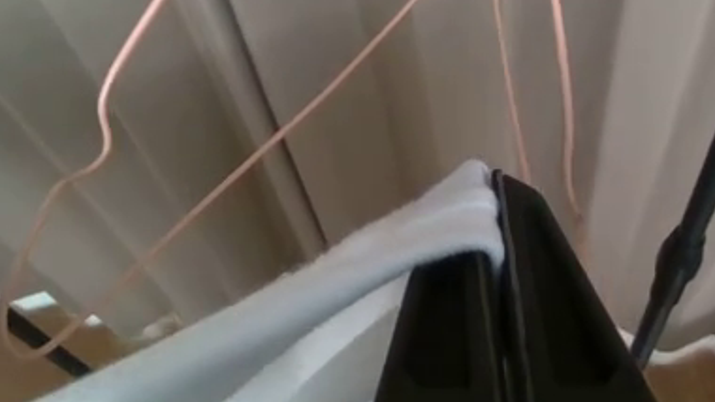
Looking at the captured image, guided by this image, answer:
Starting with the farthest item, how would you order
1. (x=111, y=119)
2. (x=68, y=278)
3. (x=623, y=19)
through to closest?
1. (x=68, y=278)
2. (x=111, y=119)
3. (x=623, y=19)

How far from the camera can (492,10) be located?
642 millimetres

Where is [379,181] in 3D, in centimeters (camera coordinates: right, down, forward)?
(3.7, -2.9, 90.9)

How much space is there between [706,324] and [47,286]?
4.460ft

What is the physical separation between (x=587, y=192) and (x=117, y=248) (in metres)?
0.85

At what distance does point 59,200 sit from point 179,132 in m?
0.34

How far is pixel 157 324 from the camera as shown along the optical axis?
4.751ft

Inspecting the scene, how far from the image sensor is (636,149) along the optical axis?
0.75 metres

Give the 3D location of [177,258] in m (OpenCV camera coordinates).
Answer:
(-0.315, 0.104, 1.155)

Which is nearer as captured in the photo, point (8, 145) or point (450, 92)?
point (450, 92)

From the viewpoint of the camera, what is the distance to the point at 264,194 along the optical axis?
36.96 inches

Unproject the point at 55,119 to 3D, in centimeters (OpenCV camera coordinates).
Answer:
(-41.3, -11.3, 92.1)

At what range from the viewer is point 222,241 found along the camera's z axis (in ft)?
3.56

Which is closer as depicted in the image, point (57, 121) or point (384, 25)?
point (384, 25)

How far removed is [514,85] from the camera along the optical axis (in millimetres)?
722

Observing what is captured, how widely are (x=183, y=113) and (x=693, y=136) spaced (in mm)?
662

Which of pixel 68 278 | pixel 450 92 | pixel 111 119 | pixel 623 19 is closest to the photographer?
pixel 623 19

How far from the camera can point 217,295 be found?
3.994ft

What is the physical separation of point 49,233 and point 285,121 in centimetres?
65.7

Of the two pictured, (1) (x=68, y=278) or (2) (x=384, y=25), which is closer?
(2) (x=384, y=25)

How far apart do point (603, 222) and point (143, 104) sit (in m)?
0.66

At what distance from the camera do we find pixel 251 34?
699mm

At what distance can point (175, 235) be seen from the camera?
1.08 meters
